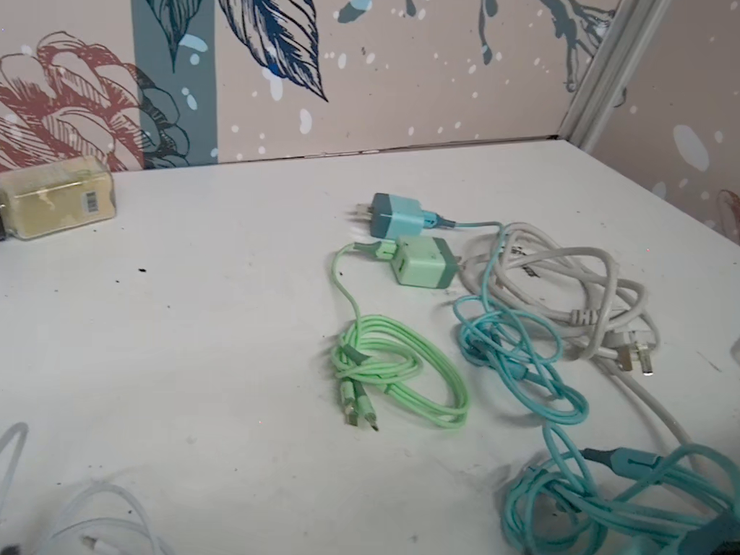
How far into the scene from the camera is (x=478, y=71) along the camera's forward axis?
71.2 cm

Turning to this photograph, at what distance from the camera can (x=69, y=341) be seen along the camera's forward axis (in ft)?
0.97

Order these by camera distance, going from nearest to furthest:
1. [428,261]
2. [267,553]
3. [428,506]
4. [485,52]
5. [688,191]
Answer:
[267,553] < [428,506] < [428,261] < [485,52] < [688,191]

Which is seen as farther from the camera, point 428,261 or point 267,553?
point 428,261

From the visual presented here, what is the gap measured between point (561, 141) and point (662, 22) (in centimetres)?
16.8

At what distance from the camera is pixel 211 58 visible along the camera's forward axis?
0.51 m

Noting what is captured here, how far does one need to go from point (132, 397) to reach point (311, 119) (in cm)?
42.5

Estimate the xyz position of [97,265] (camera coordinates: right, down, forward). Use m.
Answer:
(-0.220, -0.010, 0.358)

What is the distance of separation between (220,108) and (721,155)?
61.7 cm

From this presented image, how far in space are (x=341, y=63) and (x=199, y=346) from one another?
0.40m

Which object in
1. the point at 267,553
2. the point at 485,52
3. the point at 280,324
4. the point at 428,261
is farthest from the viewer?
the point at 485,52

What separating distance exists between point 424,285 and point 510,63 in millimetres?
426

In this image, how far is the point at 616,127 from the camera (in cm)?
82.0

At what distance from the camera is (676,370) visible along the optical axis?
1.442 feet

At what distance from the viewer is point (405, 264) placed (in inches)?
16.82

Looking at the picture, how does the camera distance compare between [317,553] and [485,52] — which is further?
[485,52]

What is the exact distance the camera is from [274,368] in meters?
0.33

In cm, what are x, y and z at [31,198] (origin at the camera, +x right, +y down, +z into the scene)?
(-26.6, -5.9, 34.0)

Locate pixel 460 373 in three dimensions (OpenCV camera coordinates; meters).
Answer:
(0.062, 0.067, 0.376)

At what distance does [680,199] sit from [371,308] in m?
0.55

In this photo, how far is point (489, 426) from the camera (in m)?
0.34

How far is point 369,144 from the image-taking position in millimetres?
680

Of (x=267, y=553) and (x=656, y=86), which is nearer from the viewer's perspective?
(x=267, y=553)
